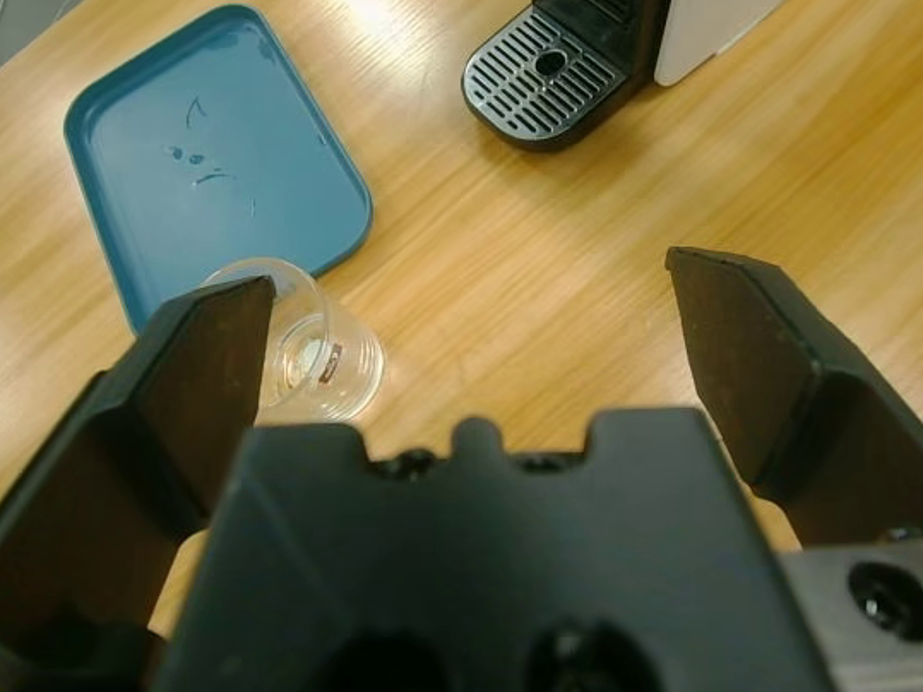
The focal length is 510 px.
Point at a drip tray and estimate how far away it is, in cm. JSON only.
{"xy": [535, 79], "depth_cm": 30.3}
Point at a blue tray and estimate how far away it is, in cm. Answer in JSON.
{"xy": [211, 165], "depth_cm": 35.2}
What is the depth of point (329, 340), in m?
0.22
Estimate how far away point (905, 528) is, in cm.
6.3
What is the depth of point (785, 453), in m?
0.08
